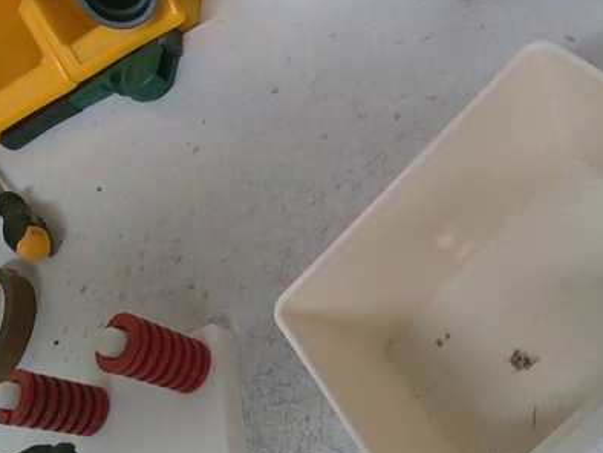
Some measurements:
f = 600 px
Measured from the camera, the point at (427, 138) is 31 centimeters away.
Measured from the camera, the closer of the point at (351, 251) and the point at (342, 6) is the point at (351, 251).
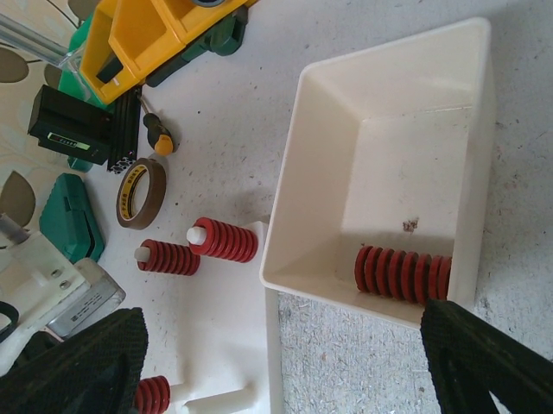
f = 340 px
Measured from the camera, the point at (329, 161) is 24 centimeters away.
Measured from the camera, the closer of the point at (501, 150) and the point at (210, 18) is the point at (501, 150).
